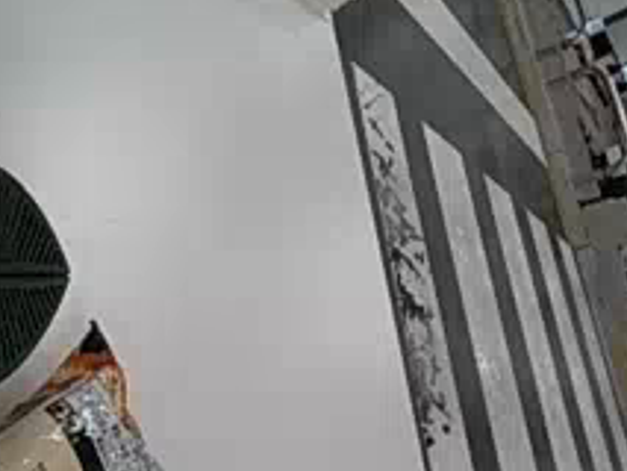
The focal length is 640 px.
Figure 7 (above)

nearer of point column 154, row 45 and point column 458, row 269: Point column 154, row 45
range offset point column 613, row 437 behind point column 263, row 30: 4559 millimetres
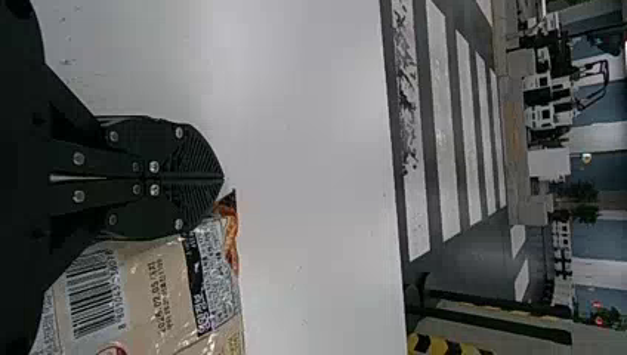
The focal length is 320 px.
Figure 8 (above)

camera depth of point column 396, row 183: 2201 millimetres
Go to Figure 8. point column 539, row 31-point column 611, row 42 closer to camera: Point column 611, row 42
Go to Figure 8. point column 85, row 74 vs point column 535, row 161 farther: Point column 535, row 161
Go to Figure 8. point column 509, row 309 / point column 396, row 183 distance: 1160 millimetres
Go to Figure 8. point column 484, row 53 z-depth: 4802 millimetres
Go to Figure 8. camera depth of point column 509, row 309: 2177 millimetres
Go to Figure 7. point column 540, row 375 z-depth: 3842 millimetres
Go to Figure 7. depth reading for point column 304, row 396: 418 millimetres
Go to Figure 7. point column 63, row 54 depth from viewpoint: 336 millimetres
